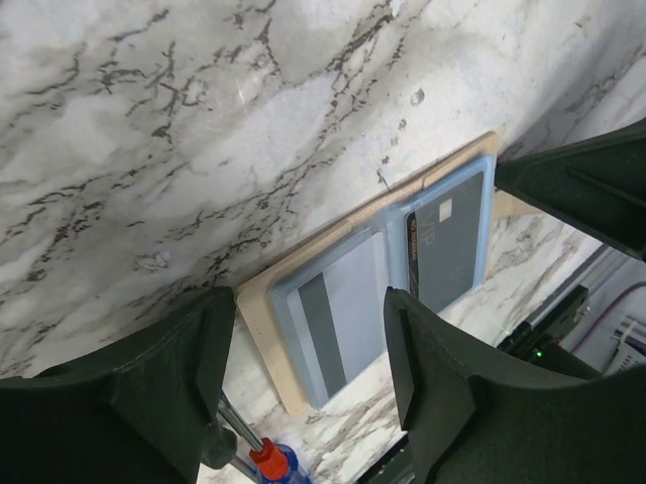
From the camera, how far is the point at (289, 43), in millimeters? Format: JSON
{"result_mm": 124}
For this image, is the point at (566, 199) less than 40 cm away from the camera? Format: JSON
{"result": true}
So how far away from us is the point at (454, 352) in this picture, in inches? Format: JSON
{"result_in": 3.3}
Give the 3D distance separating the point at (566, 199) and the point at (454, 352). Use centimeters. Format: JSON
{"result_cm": 16.0}
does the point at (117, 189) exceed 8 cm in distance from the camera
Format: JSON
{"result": true}
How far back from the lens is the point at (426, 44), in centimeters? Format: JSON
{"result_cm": 15.5}
